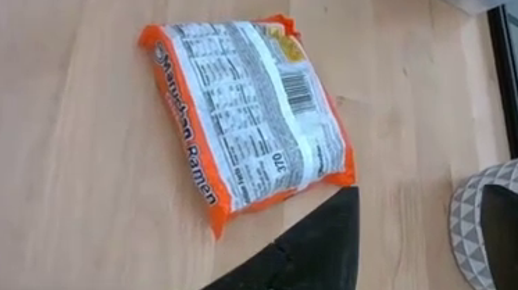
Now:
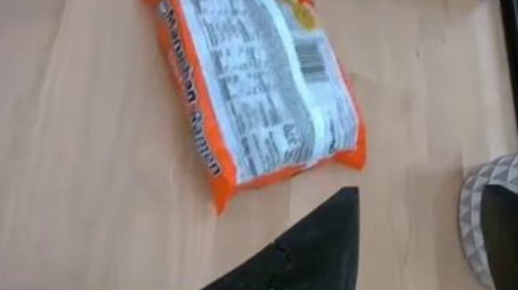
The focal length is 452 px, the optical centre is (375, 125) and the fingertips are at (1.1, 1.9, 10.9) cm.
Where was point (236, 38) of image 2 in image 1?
[226, 76]
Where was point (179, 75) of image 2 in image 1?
[176, 114]
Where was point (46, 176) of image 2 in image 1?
[58, 215]
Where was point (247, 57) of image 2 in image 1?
[237, 94]
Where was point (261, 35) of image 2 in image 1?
[249, 72]
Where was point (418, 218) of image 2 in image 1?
[409, 231]
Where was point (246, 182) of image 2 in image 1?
[240, 209]
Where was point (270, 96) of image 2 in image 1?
[259, 128]
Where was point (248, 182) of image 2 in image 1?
[242, 208]
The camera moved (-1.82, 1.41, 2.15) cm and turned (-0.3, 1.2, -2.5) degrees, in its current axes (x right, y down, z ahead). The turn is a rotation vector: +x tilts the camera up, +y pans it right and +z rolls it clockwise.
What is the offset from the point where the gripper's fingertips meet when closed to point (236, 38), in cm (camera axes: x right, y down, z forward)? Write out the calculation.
Same point in image 1: (226, 76)
Lens distortion: small
Without the rotation = (226, 76) rotated by (0.3, -1.2, 2.5) degrees = (218, 67)
Parallax in y = 67 - 38 = 29 px
Pixels from centre = 67 - 125 = -58 px
Depth = (focal length * move down - pixels from centre * move ahead) / parallax = (452 * 1.41 - (-58) * 2.15) / 29 = (637.32 - (-124.7)) / 29 = 762.02 / 29 = 26.3 cm
Right of the camera = (x - centre x) * depth / focal length = (236 - 375) * 26.3 / 452 = -8.1 cm
Down from the camera = (y - centre y) * depth / focal length = (38 - 125) * 26.3 / 452 = -5.1 cm
Offset = (right, down, depth) - fingertips = (-8.1, -5.1, 26.3) - (1.1, 1.9, 10.9) = (-9.2, -7.0, 15.4) cm
Would the fingertips close on that exact spot? no
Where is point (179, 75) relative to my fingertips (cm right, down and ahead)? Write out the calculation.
Same point in image 1: (176, 114)
Lens distortion: small
Without the rotation = (176, 114) rotated by (0.3, -1.2, 2.5) degrees = (165, 103)
Parallax in y = 103 - 75 = 28 px
Pixels from centre = 103 - 125 = -22 px
Depth = (focal length * move down - pixels from centre * move ahead) / parallax = (452 * 1.41 - (-22) * 2.15) / 28 = (637.32 - (-47.3)) / 28 = 684.62 / 28 = 24.5 cm
Right of the camera = (x - centre x) * depth / focal length = (179 - 375) * 24.5 / 452 = -10.6 cm
Down from the camera = (y - centre y) * depth / focal length = (75 - 125) * 24.5 / 452 = -2.7 cm
Offset = (right, down, depth) - fingertips = (-10.6, -2.7, 24.5) - (1.1, 1.9, 10.9) = (-11.7, -4.6, 13.6) cm
Would the fingertips close on that exact spot? no
